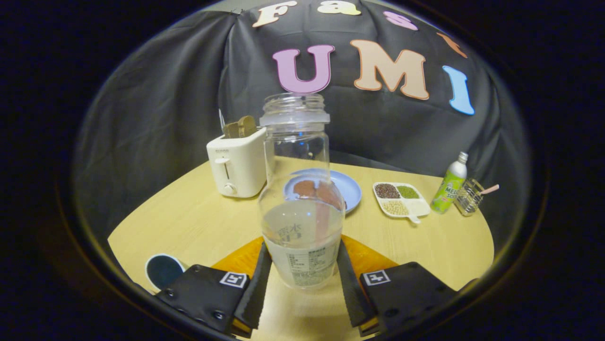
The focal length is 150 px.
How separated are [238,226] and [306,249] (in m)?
0.255

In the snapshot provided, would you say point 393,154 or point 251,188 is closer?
point 251,188

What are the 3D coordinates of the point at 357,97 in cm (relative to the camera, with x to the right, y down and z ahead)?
(21.5, -37.2, 53.5)

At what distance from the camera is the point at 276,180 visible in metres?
0.093

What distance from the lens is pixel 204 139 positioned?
0.688 m

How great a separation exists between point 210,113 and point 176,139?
0.877 feet

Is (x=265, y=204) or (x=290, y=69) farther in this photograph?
(x=290, y=69)

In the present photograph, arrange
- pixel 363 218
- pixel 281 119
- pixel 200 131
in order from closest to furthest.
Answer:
1. pixel 281 119
2. pixel 363 218
3. pixel 200 131

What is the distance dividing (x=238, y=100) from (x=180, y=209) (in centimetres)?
71.2

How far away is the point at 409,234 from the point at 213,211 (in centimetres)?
45.6

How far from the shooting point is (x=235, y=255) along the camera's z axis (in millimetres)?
98

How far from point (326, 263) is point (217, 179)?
1.146ft

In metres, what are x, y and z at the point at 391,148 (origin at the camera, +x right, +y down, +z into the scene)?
(0.385, -0.141, 0.605)

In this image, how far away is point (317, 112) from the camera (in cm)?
8.3

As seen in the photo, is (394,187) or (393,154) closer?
(394,187)

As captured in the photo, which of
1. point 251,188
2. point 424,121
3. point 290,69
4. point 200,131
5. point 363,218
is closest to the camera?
point 363,218

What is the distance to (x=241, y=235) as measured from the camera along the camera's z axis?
0.889 feet

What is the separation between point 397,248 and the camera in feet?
0.750

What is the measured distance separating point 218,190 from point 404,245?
467mm

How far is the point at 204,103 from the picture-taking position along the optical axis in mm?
606

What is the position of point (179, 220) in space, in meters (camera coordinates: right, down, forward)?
(-0.323, 0.130, 0.282)

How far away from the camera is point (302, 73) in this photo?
543 mm

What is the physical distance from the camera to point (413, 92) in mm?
420
